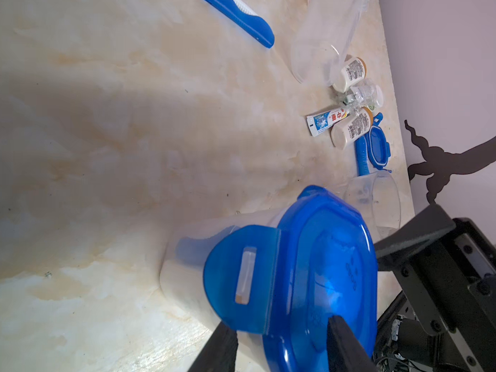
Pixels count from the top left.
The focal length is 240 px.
- What offset, measured in the gripper's frame, separates the fingertips from the toothpaste tube?
A. 0.07 metres left / 0.02 metres up / 0.31 metres forward B. 0.07 metres right / 0.02 metres up / 0.31 metres forward
- B.
